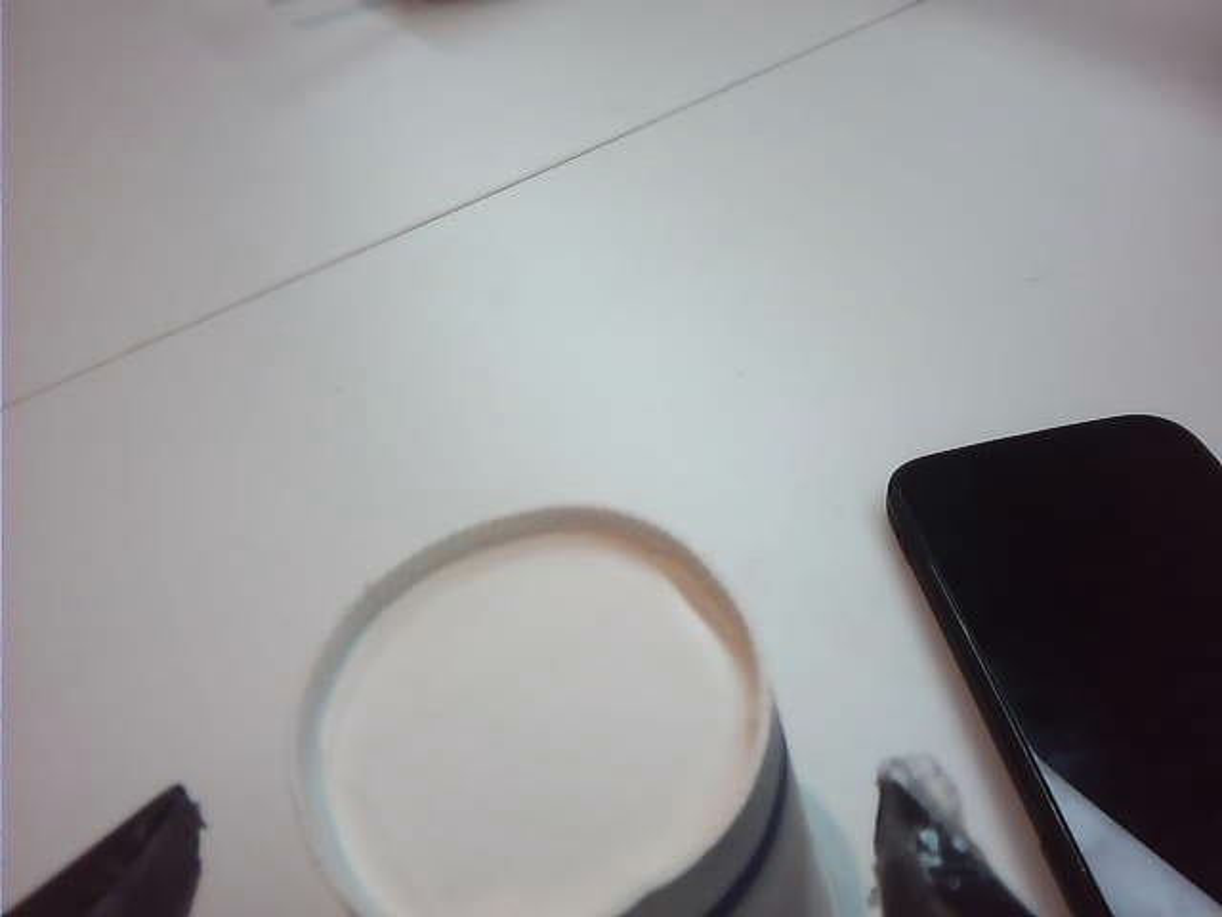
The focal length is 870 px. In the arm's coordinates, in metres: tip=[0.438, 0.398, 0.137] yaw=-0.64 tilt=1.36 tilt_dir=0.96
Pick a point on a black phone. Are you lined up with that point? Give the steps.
Black phone: pixel (1089, 631)
Where the gripper would land if lowered vertically: (561, 843)
Error right in the image ≈ 0.101 m
Error up in the image ≈ 0.072 m
Image right, in the arm's axes = (cos(yaw), sin(yaw)) = (cos(-0.64), sin(-0.64)) = (0.802, -0.597)
Image up, in the arm's axes = (-sin(yaw), cos(yaw)) = (0.597, 0.802)
Move = error right × image right + error up × image up = 0.101 × (0.802, -0.597) + 0.072 × (0.597, 0.802) = (0.124, -0.003) m
Target = tip + move = (0.438, 0.398) + (0.124, -0.003) = (0.562, 0.395) m
Length of the move = √(0.124² + (-0.003)²) = 0.124 m
Lined up (within 0.02 m)? 0.124 ≥ 0.02, so no
